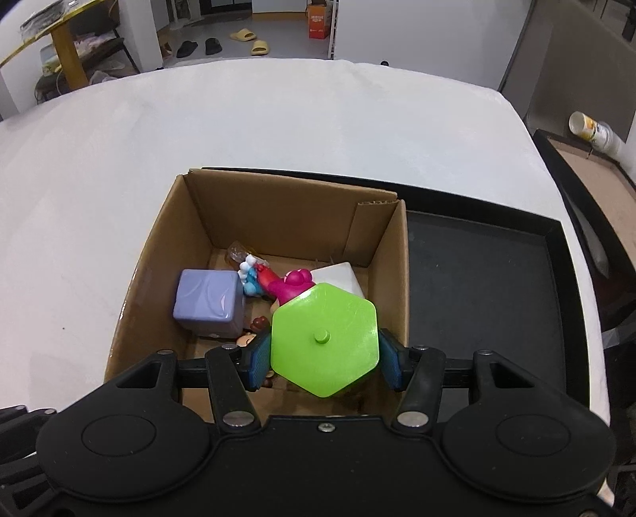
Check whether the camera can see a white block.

Yes

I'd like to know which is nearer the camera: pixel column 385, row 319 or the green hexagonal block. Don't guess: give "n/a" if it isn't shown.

The green hexagonal block

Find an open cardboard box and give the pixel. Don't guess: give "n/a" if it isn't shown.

column 159, row 255

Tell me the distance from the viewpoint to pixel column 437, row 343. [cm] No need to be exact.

About 22 cm

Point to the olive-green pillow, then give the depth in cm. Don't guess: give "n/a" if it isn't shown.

n/a

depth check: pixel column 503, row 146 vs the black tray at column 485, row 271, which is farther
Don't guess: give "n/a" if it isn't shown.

Pixel column 503, row 146

